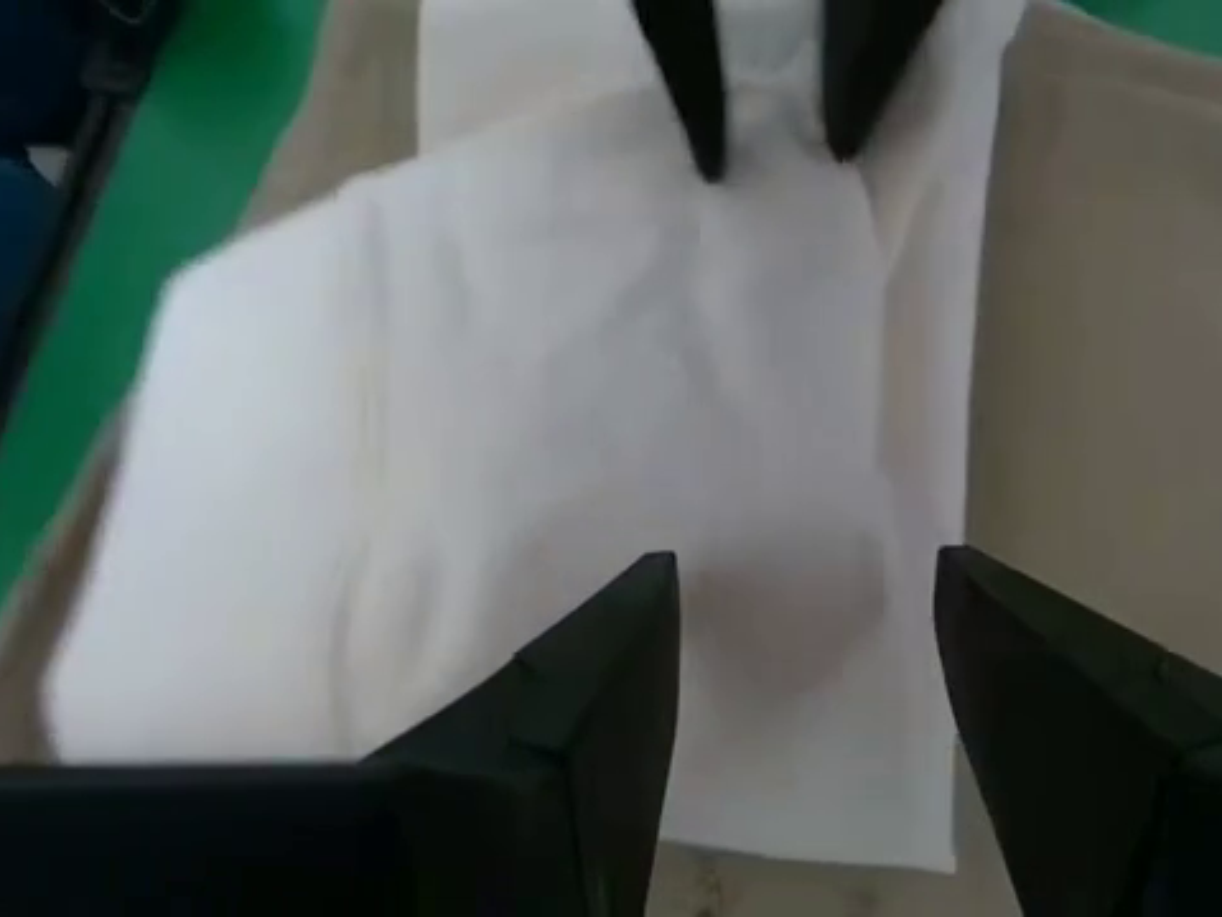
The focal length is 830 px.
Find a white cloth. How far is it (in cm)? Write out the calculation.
Position in the image: (558, 360)
Endpoints: (143, 372), (966, 435)
Span in the image = √((966 − 143)² + (435 − 372)²) = 825 px
Actual span ≈ 15.0 cm
Distance = focal length × actual span / span in the image = 830 × 15.0 / 825 = 15.1 cm
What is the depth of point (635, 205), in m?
0.144
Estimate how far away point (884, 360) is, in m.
0.136
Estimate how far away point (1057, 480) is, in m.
0.137
